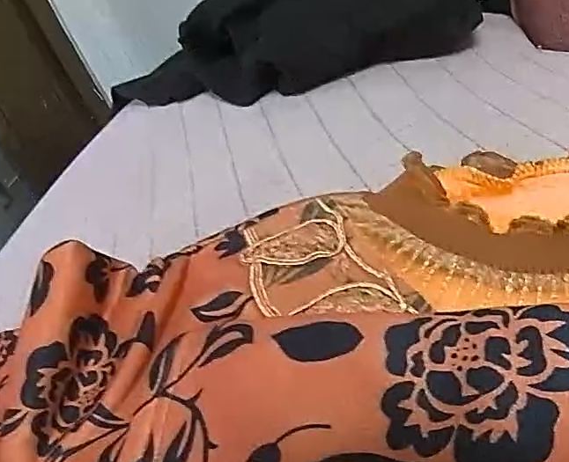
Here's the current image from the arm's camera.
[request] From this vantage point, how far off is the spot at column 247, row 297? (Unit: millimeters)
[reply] about 242 mm
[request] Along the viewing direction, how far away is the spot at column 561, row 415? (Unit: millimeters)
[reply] about 131 mm
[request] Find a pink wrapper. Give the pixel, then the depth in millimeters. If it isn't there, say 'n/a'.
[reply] n/a
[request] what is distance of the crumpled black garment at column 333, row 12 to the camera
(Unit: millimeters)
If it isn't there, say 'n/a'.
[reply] about 419 mm
